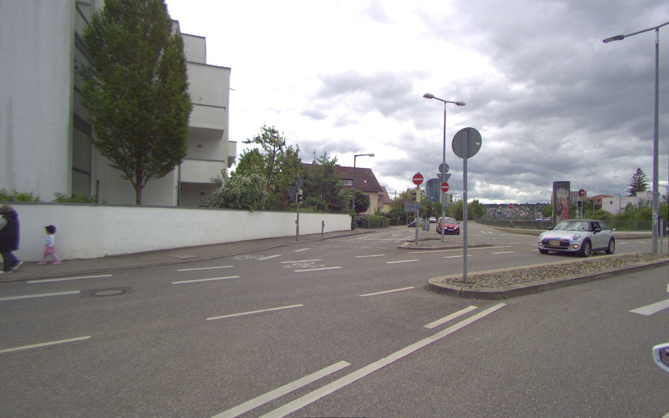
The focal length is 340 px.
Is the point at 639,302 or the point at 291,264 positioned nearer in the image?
the point at 639,302

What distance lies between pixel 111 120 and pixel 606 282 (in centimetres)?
1530

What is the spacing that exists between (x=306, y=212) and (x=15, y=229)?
17.9m

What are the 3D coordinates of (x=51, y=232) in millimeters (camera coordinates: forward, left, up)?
(9316, 7748, -545)

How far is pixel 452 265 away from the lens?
9.83m

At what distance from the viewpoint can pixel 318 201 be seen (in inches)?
1309

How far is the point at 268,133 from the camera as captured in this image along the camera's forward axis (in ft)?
64.9

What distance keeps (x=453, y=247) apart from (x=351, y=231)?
14514 millimetres

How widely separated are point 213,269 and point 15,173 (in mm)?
7880

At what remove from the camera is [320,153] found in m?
35.2

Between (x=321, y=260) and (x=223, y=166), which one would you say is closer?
(x=321, y=260)

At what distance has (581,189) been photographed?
29607 mm

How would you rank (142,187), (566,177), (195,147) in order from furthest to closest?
1. (566,177)
2. (195,147)
3. (142,187)

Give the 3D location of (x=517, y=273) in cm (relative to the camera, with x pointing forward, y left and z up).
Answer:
(737, -388, -129)

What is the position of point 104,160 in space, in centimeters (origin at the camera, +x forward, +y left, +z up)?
(1509, 1023, 215)

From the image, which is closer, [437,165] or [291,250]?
[291,250]

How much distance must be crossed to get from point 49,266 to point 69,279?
1.92 meters

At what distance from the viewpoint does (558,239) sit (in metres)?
14.0

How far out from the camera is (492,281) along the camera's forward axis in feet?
21.6

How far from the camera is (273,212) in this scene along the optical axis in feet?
68.0

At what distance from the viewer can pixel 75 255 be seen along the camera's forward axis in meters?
10.1

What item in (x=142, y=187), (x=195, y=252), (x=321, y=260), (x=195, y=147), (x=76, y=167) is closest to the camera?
(x=321, y=260)

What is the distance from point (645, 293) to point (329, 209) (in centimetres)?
2529
